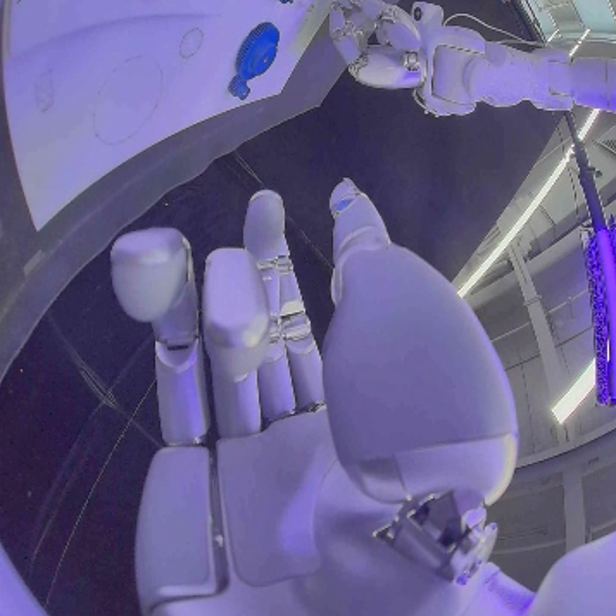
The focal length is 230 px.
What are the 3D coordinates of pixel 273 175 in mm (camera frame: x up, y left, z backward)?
(458, 159, -941)

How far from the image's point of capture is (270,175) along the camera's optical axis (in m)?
0.94

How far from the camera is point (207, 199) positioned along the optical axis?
0.68 meters

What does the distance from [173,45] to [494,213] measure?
1510 millimetres

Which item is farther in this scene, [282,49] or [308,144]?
[308,144]

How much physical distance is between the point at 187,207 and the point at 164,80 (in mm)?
567

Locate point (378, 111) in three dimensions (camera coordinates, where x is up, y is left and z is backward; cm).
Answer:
(68.6, -29.7, -83.1)

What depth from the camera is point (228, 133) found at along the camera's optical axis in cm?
32.6

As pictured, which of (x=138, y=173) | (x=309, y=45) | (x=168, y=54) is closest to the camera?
(x=168, y=54)

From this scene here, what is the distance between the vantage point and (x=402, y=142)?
0.89m

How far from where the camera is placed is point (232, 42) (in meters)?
0.16

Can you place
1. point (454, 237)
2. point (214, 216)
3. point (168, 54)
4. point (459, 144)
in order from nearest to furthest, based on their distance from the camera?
point (168, 54), point (214, 216), point (459, 144), point (454, 237)

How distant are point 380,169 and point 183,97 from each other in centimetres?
98.0

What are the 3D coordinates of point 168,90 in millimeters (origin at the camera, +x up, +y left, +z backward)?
(143, 127, -145)

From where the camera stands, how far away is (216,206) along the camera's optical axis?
703 millimetres

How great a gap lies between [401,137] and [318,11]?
83.4 centimetres

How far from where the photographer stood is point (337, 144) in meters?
0.91

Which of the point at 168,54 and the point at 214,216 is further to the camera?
the point at 214,216

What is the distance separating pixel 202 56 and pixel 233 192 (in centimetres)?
64.3

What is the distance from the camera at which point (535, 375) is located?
1.66 metres

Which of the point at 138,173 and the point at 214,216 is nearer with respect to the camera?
the point at 138,173

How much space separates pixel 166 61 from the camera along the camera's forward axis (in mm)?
119

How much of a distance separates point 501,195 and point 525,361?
1.75m
